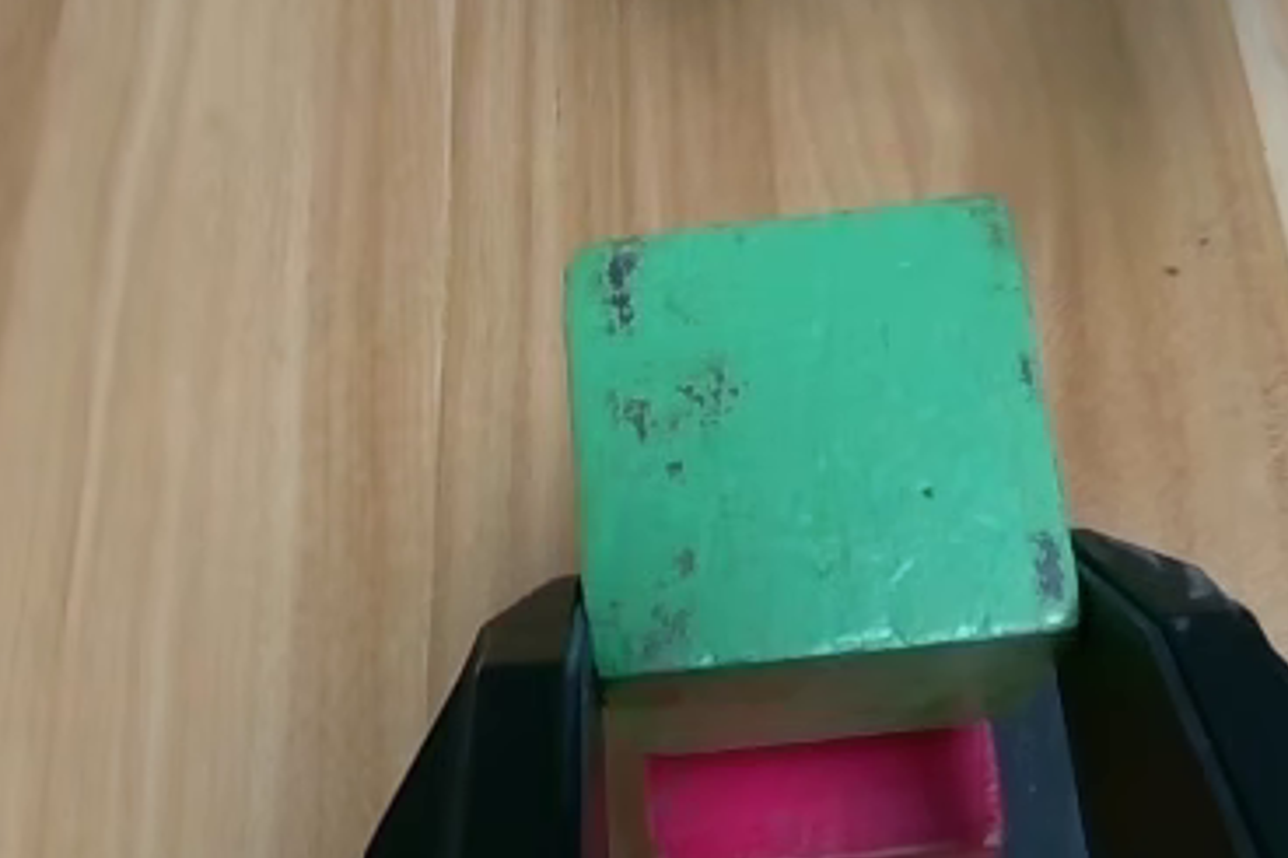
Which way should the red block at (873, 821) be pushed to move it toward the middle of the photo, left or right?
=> left
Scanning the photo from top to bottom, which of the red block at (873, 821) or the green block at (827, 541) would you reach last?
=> the red block
